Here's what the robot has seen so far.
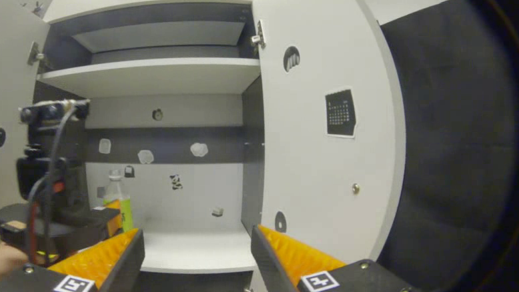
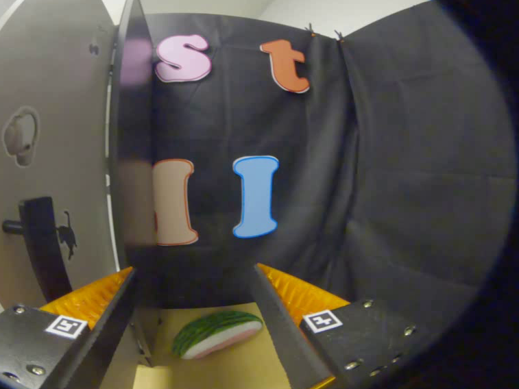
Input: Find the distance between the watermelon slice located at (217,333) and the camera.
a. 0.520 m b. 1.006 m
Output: a
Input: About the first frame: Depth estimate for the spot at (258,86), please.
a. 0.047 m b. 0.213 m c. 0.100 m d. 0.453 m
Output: d
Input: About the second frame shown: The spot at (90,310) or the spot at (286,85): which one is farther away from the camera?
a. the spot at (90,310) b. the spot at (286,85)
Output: b
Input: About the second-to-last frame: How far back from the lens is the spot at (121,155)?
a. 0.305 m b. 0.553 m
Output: b
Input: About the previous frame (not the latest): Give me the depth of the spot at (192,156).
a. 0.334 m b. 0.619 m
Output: b
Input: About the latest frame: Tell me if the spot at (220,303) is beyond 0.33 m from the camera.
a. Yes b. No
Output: a
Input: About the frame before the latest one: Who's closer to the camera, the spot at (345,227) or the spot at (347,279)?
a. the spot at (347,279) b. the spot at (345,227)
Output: a
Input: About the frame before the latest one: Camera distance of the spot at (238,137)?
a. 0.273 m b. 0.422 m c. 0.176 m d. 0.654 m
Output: d
